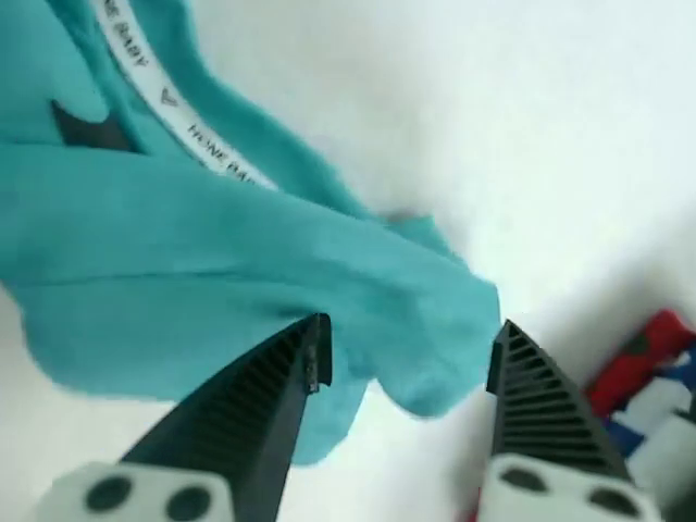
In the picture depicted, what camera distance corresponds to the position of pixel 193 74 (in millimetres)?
145

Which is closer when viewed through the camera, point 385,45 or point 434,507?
point 385,45

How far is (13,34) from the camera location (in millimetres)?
137

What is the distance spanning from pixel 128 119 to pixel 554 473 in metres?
0.14

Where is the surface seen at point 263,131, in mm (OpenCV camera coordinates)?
(-29, -40, 151)

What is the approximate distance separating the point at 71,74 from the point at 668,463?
0.688 feet

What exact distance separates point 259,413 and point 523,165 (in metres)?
0.12

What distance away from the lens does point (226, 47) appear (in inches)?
5.73

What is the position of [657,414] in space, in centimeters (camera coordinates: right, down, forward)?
(9.7, 5.0, 15.9)

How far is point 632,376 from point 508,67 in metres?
0.12

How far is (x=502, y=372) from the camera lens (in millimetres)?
105

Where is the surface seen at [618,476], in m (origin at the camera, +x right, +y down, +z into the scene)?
(0.041, 0.034, 0.078)

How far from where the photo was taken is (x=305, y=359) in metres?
0.12

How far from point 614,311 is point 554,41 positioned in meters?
0.10

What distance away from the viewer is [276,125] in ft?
0.50

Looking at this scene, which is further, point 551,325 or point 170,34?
point 551,325

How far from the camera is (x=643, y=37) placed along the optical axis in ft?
0.50

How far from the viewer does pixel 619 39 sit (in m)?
0.15

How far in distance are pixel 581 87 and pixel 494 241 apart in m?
0.06

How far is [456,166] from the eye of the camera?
16.0 cm
